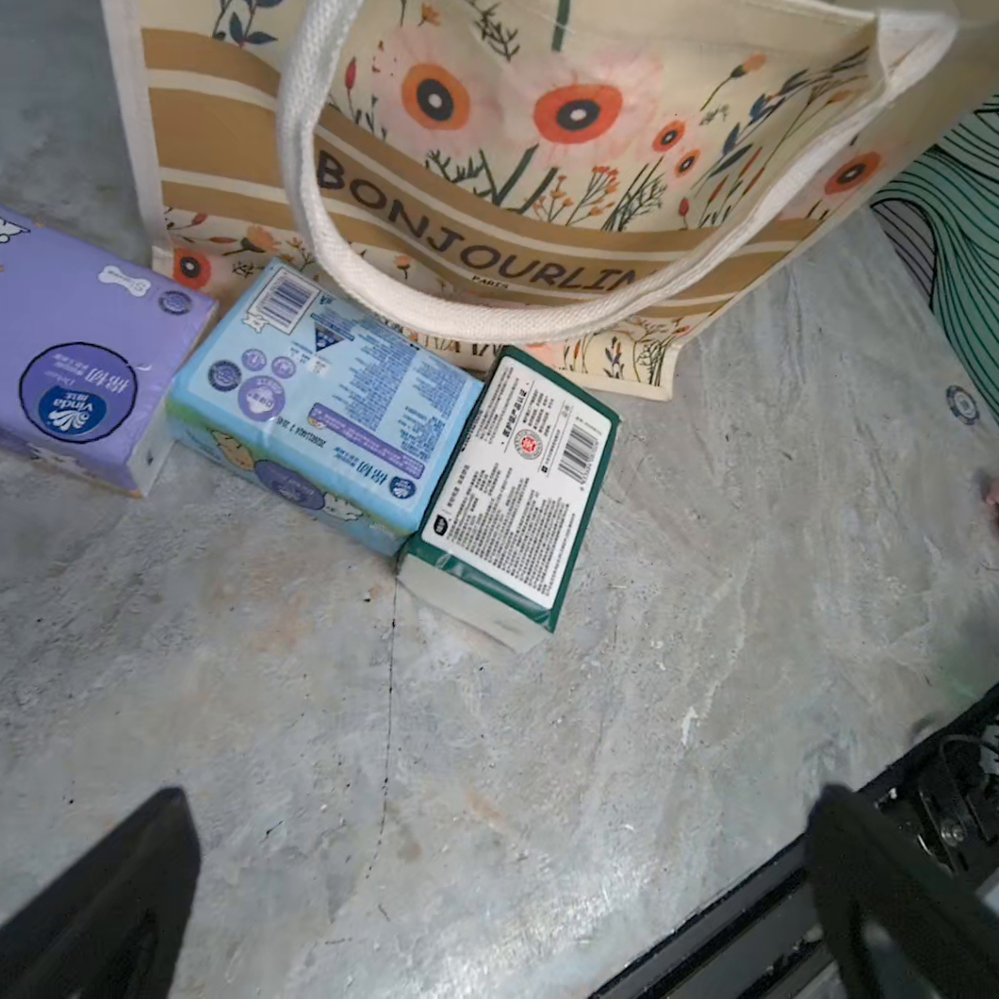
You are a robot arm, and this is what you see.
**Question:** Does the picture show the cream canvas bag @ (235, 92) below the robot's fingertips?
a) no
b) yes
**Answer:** a) no

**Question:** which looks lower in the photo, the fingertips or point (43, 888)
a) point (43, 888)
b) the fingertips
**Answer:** a) point (43, 888)

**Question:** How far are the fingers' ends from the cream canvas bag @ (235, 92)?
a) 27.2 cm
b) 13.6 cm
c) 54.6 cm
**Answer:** a) 27.2 cm

